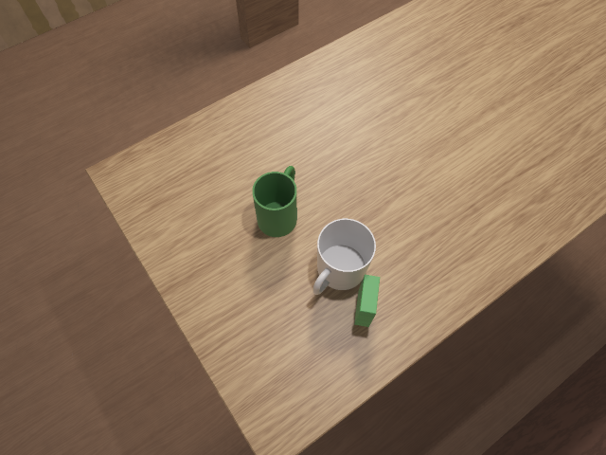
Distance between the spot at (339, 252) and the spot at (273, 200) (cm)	14.5
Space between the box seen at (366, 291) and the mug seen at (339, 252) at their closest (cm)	0.6
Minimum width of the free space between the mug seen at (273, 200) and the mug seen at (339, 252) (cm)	6.1
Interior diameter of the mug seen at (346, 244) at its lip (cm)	8.1
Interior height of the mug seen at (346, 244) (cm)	8.8
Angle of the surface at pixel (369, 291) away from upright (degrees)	90
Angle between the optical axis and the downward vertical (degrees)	26
